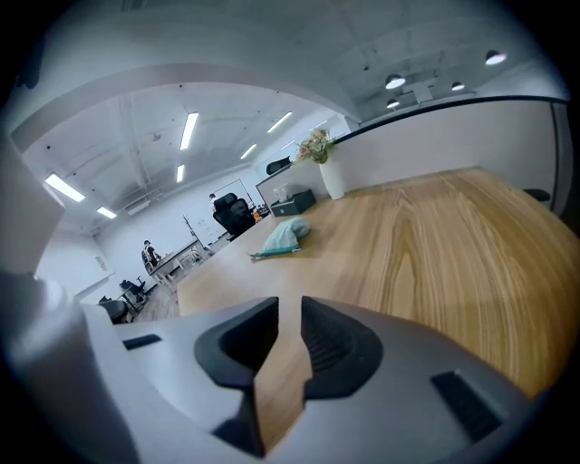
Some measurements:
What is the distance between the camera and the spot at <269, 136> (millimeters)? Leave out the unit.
4784
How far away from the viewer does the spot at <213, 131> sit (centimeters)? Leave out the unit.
311
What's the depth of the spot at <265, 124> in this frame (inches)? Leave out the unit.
160
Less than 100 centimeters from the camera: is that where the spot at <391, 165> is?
Yep
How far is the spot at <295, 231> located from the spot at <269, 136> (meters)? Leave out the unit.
5.83
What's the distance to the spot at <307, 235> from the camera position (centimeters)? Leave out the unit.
41
